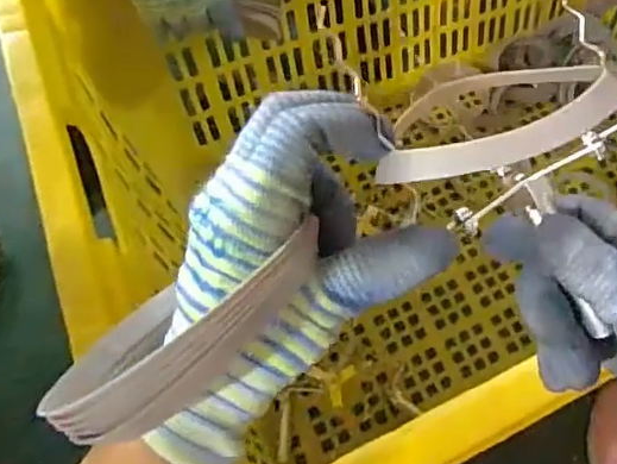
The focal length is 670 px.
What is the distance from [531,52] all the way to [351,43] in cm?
30.1

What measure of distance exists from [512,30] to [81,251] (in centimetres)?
76.9

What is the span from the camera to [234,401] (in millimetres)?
265

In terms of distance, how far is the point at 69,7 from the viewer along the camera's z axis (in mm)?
692

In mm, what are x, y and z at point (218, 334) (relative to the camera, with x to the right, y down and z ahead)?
(-27, 31, 228)

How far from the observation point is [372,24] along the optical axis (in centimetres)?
89.3

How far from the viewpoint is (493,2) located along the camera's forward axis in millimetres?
939

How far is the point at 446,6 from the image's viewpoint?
91.4 cm

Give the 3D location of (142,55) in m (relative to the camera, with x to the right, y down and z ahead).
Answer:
(-0.188, -0.207, 0.801)

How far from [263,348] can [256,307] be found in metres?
0.027

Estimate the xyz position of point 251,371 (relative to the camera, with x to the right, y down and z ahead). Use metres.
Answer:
(-0.019, 0.049, 0.260)

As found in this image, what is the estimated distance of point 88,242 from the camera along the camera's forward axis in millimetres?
481

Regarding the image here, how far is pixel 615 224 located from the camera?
0.269 m

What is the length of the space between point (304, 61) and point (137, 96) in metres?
0.218

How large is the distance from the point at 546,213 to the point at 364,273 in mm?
88

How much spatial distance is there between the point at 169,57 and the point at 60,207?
0.391 meters

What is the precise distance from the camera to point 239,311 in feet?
0.755

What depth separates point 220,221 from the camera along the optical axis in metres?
0.248
